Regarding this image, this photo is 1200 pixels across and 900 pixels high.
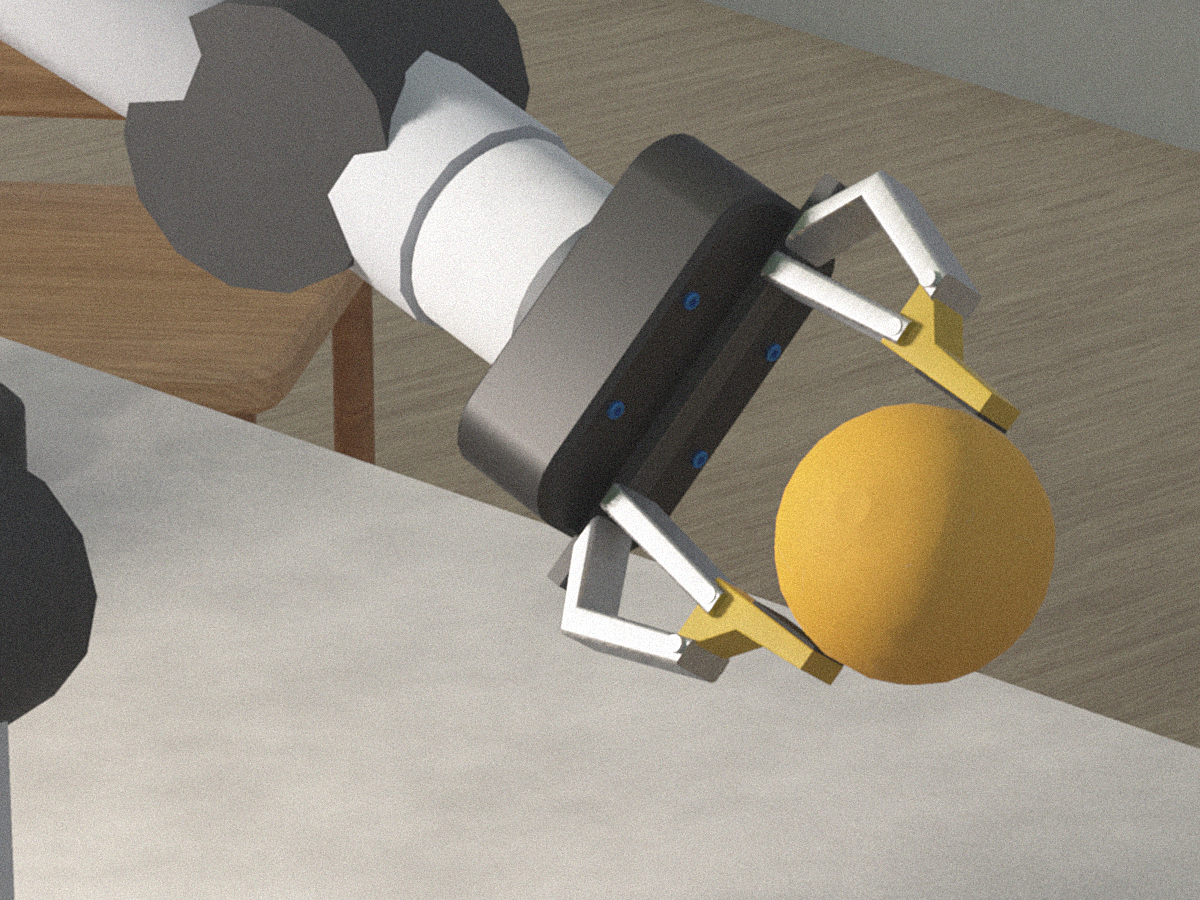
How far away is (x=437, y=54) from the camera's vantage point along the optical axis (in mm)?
1514

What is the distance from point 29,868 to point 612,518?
0.46 m

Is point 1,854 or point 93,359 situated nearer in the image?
point 1,854

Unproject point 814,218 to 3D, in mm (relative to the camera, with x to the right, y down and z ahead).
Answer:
(55, -59, 1428)

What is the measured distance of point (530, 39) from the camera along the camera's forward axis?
239.73 inches

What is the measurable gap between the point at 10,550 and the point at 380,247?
5.42 inches

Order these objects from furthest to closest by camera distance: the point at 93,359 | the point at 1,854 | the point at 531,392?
1. the point at 93,359
2. the point at 1,854
3. the point at 531,392

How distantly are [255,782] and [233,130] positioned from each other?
456 millimetres

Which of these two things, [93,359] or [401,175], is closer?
[401,175]

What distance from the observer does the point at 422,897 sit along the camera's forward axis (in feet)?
5.95

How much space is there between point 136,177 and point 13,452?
2.242 feet

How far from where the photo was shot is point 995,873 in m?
1.83

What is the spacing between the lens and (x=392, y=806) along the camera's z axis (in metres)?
1.89

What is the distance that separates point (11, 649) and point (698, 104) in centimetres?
433.3

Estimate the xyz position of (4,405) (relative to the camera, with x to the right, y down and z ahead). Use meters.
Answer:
(-0.235, -0.018, 2.199)

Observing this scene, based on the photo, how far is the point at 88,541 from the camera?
2150 mm

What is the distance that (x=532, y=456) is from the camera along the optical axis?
1429 mm

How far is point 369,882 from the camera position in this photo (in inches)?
71.82

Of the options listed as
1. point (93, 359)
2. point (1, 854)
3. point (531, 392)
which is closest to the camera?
point (531, 392)

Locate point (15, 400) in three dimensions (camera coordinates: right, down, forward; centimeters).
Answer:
(-23.1, -2.0, 220.7)

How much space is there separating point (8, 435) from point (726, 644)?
2.674 ft

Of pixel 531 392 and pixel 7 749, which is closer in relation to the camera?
pixel 531 392

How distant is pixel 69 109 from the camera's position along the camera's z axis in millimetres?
3763
